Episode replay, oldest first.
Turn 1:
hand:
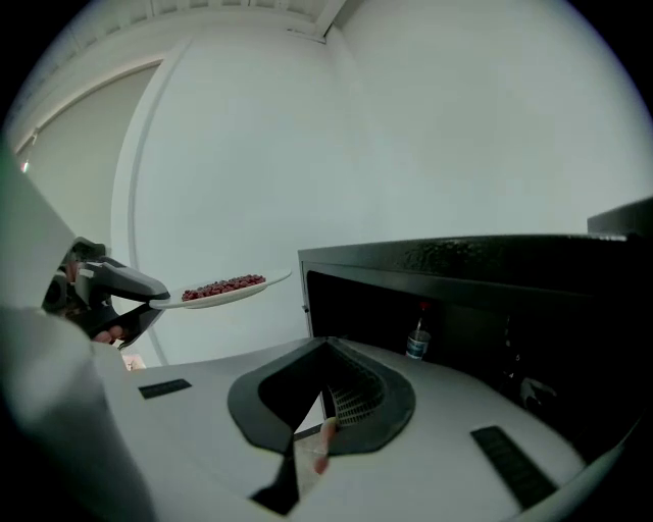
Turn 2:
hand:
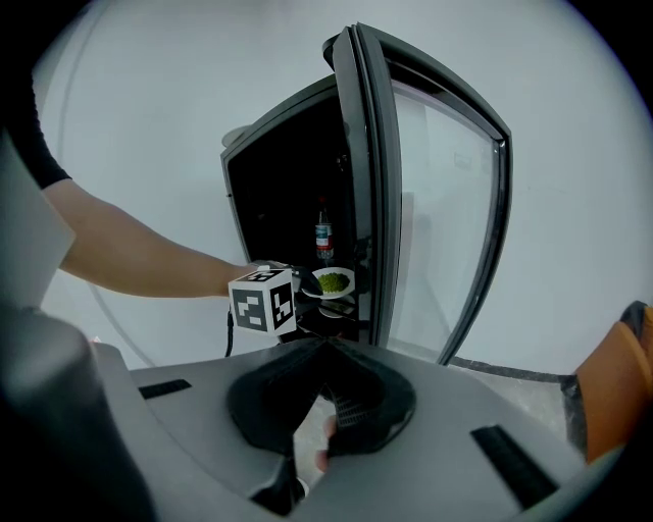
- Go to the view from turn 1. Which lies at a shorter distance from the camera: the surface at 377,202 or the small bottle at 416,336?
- the small bottle at 416,336
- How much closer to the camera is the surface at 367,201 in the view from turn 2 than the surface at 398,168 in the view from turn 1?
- 35.7 centimetres
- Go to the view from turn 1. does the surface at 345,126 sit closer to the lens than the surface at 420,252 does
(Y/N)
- N
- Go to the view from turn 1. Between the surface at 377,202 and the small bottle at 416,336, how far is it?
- 49.5 centimetres
